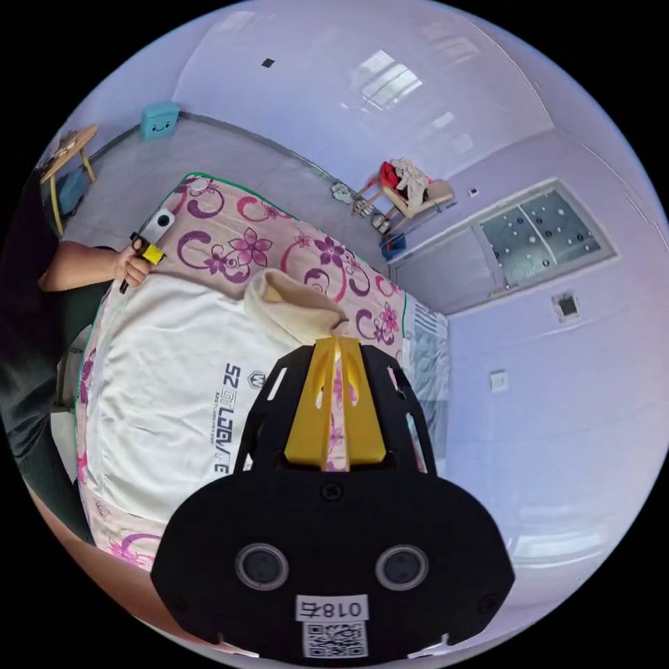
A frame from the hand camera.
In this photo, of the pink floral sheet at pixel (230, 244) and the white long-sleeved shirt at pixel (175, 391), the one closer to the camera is the white long-sleeved shirt.
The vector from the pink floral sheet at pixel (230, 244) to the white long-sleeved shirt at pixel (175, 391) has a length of 39cm.
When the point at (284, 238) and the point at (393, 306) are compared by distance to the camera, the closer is the point at (284, 238).
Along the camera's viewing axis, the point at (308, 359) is 10cm out.
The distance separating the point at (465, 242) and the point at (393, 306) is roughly 130cm.
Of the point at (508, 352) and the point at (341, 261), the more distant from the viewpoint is the point at (508, 352).
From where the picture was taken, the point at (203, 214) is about 41cm away.
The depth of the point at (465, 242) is 140cm.
